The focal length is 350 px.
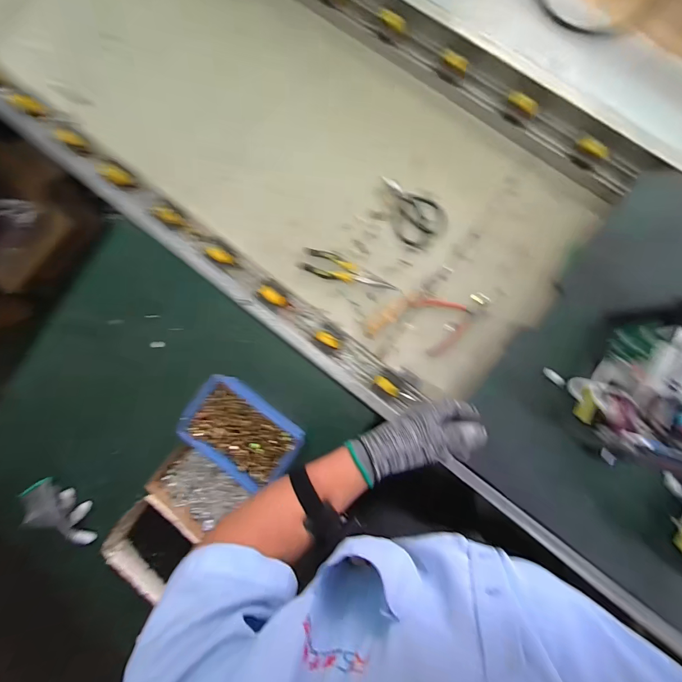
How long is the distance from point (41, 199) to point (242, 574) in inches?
59.48

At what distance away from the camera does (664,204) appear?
58.6 centimetres

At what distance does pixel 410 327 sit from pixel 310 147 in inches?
17.81

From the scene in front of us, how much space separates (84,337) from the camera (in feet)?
2.49

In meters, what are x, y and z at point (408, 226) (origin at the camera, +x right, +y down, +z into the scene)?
(0.137, -0.232, 0.706)

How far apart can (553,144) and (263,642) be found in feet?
2.66

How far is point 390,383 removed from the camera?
66.4 cm

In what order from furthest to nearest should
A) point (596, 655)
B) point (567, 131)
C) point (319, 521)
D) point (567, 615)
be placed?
point (567, 131) > point (319, 521) > point (567, 615) > point (596, 655)

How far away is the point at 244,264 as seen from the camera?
72.4cm

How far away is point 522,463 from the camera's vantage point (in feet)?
2.50

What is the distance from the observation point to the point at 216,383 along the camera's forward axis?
0.61 metres

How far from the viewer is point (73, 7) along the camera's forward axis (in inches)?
26.86

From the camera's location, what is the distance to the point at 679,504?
0.54 metres

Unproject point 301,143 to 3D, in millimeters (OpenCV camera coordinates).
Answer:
(-86, -428, 754)

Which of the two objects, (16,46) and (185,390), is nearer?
(185,390)

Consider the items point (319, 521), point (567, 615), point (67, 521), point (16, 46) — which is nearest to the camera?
point (567, 615)

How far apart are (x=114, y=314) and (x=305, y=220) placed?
468 millimetres

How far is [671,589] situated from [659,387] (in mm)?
360

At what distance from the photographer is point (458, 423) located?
417 mm

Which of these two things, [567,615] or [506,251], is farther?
[506,251]

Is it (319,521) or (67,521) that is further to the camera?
(67,521)

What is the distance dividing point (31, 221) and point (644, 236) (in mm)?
1757

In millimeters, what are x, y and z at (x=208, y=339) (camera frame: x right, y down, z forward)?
(-267, -4, 701)
